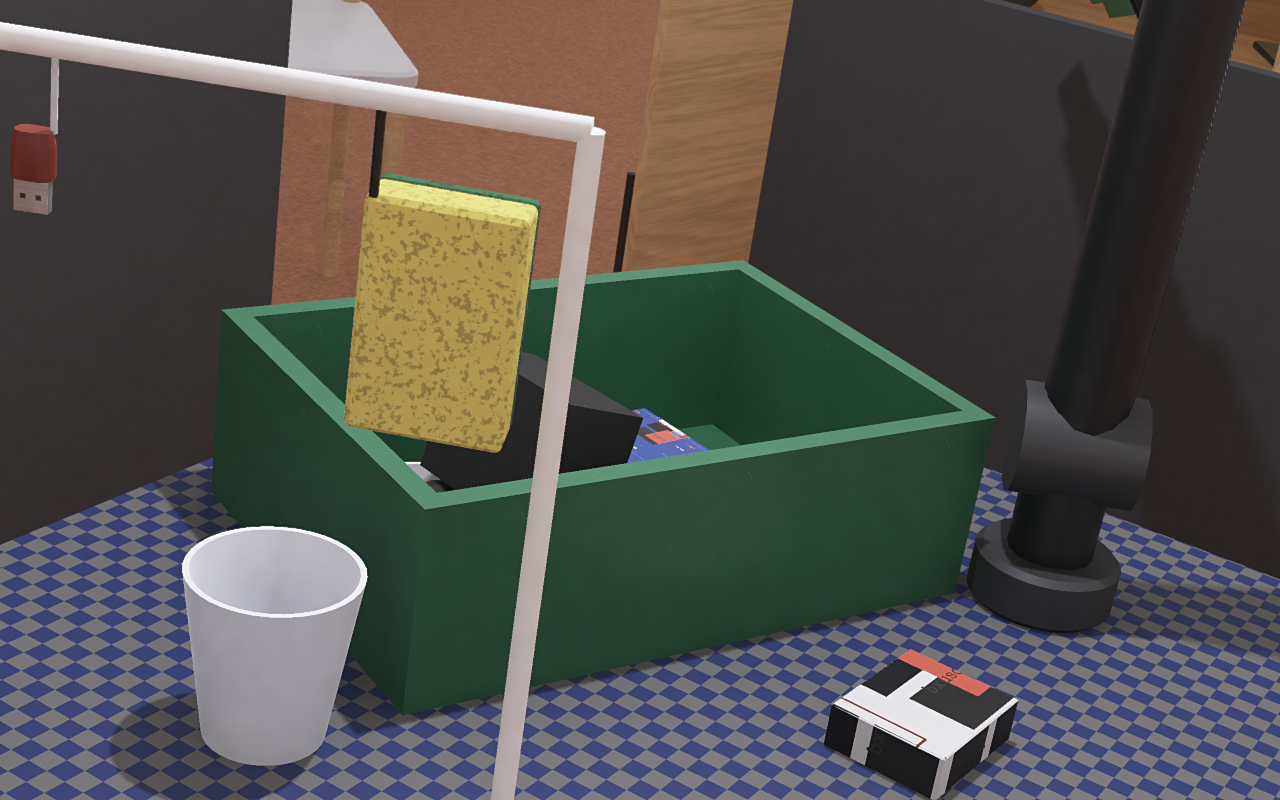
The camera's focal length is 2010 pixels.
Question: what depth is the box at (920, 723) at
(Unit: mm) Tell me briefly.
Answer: Approximately 1046 millimeters.

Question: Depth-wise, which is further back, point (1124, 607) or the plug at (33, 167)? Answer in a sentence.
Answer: Point (1124, 607) is more distant.

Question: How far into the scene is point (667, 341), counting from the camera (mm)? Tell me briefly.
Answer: About 1357 millimeters from the camera.

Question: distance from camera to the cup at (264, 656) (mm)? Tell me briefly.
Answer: Estimated at 940 millimeters.

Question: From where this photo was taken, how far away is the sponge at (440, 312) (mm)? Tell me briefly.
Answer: About 687 millimeters from the camera.

